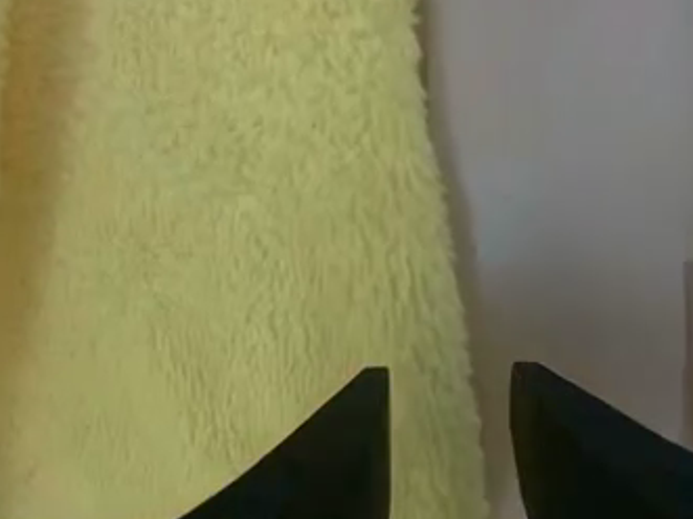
* **horizontal and vertical TCP correction for the yellow cloth near (170, 241):** left by 53 millimetres and up by 15 millimetres
* **the yellow cloth near (170, 241) forward distance from tips along the tool axis:** 35 millimetres
